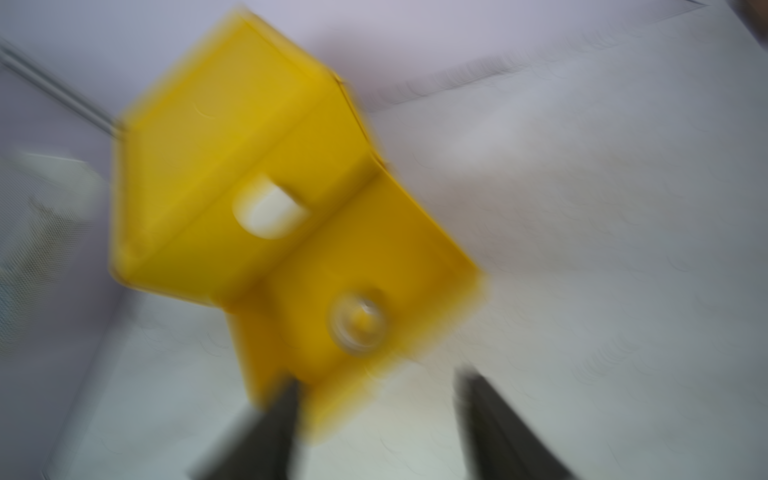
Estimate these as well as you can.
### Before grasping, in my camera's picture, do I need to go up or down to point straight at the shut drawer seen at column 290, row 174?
up

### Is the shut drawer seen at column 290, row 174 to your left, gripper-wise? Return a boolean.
true

